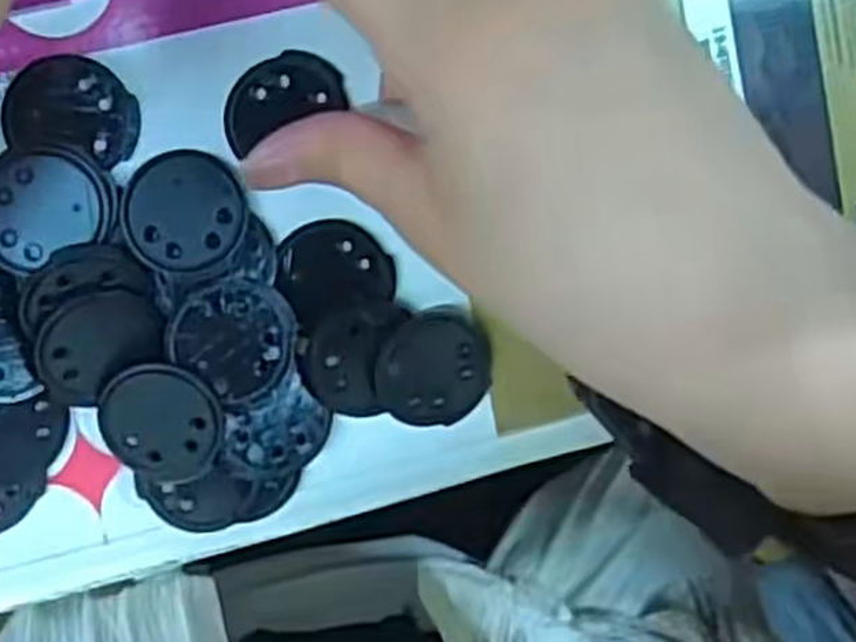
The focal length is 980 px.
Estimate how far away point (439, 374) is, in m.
0.239
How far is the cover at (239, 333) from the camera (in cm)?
23.0
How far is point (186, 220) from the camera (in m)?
0.229
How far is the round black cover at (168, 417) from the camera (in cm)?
22.9
